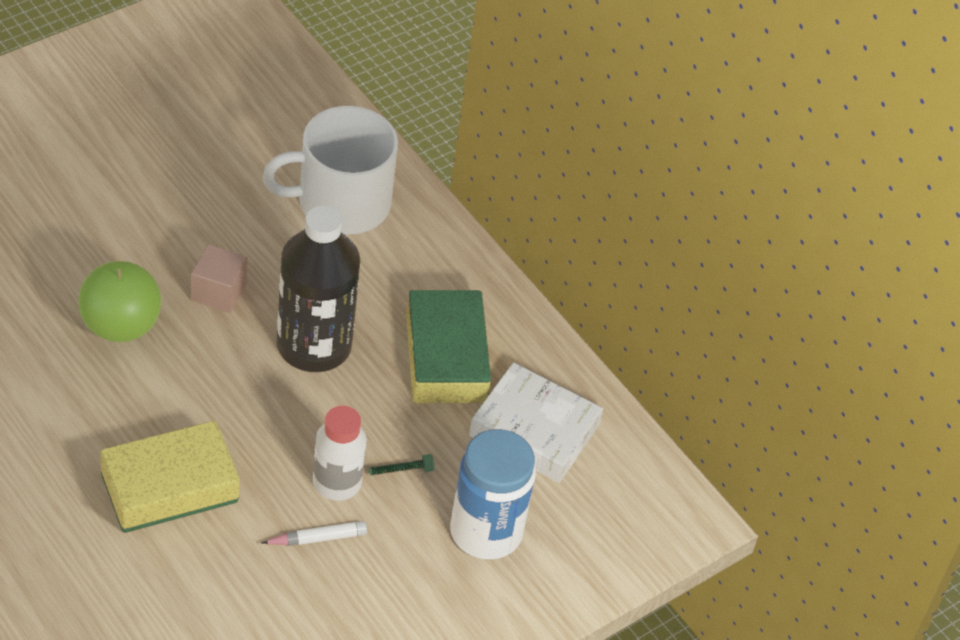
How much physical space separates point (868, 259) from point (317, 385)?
0.579 m

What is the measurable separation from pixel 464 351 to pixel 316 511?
0.653 ft

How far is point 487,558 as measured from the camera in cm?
193.7

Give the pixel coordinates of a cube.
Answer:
[219, 278]

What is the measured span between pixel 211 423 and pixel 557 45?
2.616ft

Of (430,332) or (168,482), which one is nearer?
(168,482)

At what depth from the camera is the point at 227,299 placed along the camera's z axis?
2.066 m

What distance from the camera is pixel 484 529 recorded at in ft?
6.248

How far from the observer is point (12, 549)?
1.903 meters

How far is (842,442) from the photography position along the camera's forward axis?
2.431 metres

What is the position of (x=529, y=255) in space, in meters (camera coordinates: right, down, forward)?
(0.061, -0.079, 2.839)

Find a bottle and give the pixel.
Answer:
(339, 454)

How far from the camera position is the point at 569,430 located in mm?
2005

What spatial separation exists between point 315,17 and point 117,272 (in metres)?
1.550

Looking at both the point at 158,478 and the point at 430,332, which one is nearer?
the point at 158,478

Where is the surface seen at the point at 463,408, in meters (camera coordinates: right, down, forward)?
(-0.015, 0.078, 2.041)

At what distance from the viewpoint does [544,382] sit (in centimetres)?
203.5

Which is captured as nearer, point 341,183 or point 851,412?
point 341,183

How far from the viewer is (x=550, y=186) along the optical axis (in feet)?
8.938
